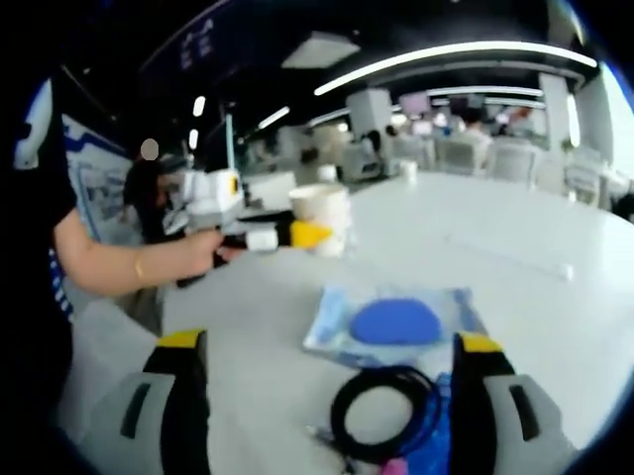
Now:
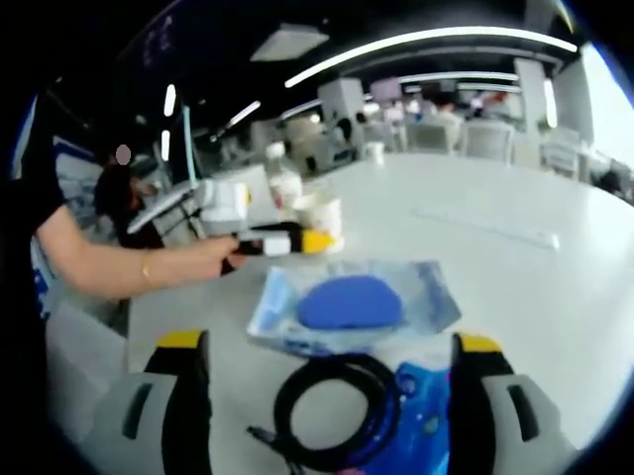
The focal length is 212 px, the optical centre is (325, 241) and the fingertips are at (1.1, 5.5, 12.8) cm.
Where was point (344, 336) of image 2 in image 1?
[392, 351]
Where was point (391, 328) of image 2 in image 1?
[432, 344]
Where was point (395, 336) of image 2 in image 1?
[435, 352]
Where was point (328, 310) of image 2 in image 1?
[378, 327]
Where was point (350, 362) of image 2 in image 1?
[397, 373]
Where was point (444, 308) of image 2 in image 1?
[475, 329]
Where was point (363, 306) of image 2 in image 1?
[408, 325]
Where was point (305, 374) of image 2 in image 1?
[358, 382]
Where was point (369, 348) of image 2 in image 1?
[413, 362]
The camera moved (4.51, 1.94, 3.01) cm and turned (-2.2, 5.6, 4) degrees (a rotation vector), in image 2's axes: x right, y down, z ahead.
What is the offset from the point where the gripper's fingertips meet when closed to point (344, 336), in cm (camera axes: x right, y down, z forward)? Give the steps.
Match in image 1: (392, 351)
Lens distortion: too large to triangulate
Depth ≈ 18.6 cm
Right of the camera ≈ 1.8 cm
Down from the camera ≈ 9.1 cm
From the fingertips = (right, down, depth) − fingertips = (1.8, 9.1, 18.6) − (1.1, 5.5, 12.8) = (0.7, 3.6, 5.8) cm
Would the fingertips close on that exact spot? no
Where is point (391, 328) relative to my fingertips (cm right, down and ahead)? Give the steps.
Match in image 1: (432, 344)
Lens distortion: too large to triangulate
Depth ≈ 17.8 cm
Right of the camera ≈ 6.2 cm
Down from the camera ≈ 8.0 cm
From the fingertips = (right, down, depth) − fingertips = (6.2, 8.0, 17.8) − (1.1, 5.5, 12.8) = (5.1, 2.5, 5.0) cm
Would the fingertips close on that exact spot? no
